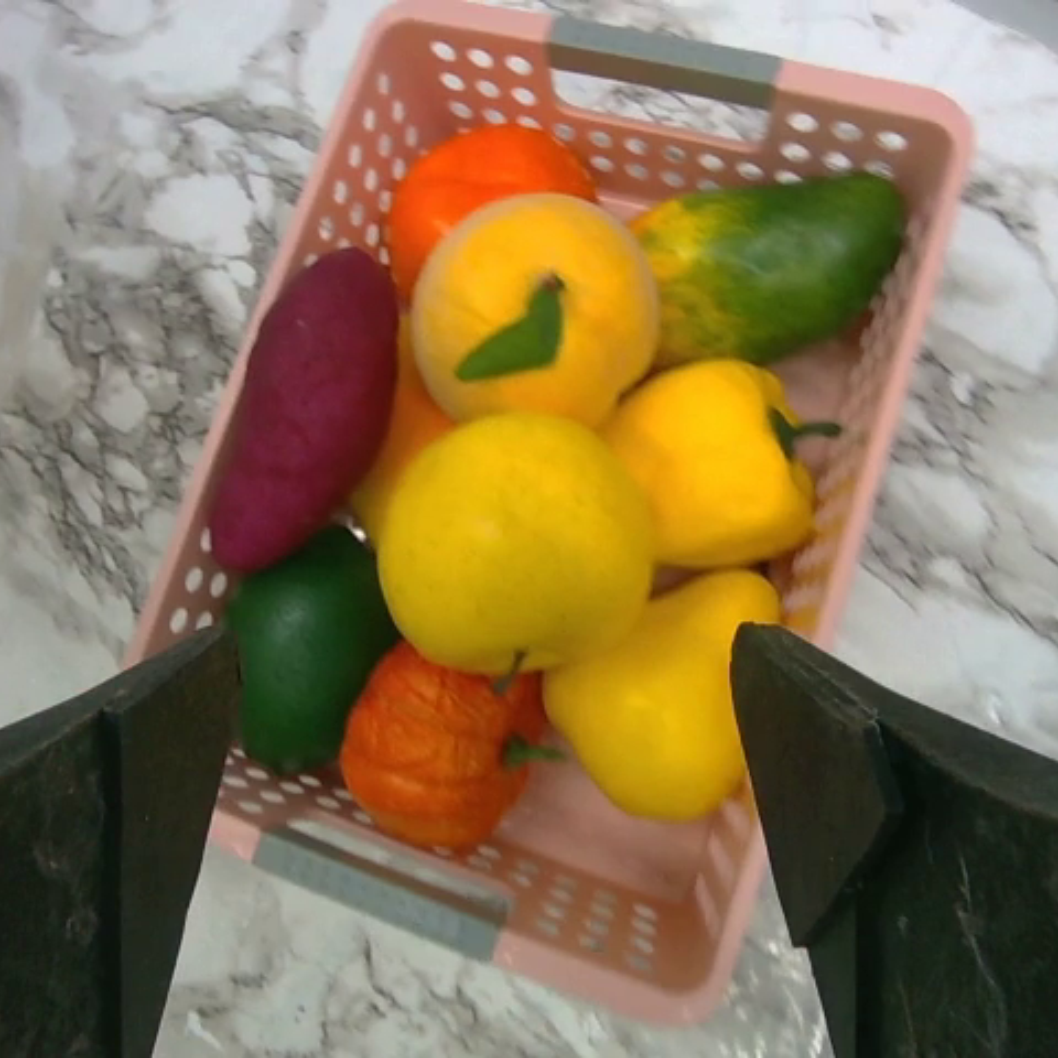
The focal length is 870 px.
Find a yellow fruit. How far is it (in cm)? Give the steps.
Position in the image: (516, 530)
Opposite edges: (380, 561), (648, 523)
Span in the image = sqrt((648 - 380)**2 + (561 - 523)**2) = 271 px
Physical span ~ 7.7 cm
Distance from the camera = focal length * physical span / span in the image = 870 * 7.7 / 271 = 24.7 cm
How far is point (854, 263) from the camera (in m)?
0.293
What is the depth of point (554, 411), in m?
0.259
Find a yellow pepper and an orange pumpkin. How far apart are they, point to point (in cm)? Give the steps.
Yellow pepper: at (708, 430), depth ~ 27.8 cm
Orange pumpkin: at (439, 750), depth ~ 27.4 cm
Difference in the image plane ~ 13.3 cm
Depth difference = 27.8 - 27.4 = 0.4 cm
Total distance = sqrt(difference in the image plane**2 + depth difference**2) = sqrt(13.3**2 + 0.4**2) = 13.3 cm
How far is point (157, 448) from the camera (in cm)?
38.8
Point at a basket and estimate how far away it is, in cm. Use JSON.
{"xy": [616, 909], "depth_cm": 29.7}
